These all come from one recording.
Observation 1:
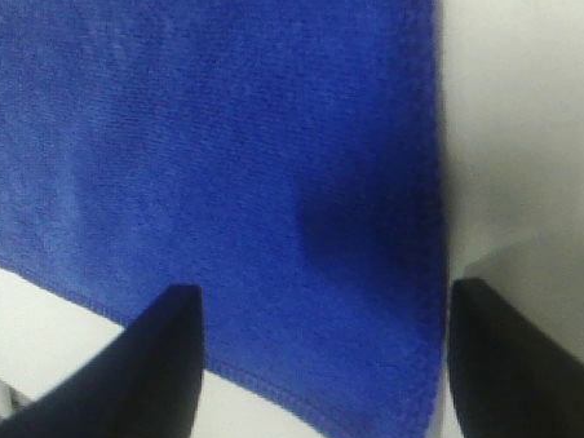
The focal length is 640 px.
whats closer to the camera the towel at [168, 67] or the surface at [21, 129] The towel at [168, 67]
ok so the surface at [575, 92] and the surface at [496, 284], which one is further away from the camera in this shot The surface at [496, 284]
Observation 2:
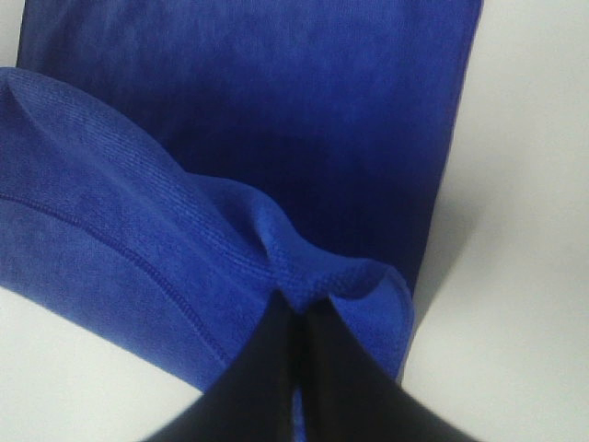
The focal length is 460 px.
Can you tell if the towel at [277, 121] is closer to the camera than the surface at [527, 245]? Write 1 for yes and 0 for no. 0
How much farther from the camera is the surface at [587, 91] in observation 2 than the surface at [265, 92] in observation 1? 91 mm
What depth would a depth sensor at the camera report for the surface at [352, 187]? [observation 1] 114 mm
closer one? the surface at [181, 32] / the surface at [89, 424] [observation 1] The surface at [89, 424]
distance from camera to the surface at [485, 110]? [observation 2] 219 mm
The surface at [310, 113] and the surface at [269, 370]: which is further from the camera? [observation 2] The surface at [310, 113]
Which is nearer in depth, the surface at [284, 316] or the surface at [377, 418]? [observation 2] The surface at [377, 418]
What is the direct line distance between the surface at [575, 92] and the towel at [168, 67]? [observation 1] 74 mm
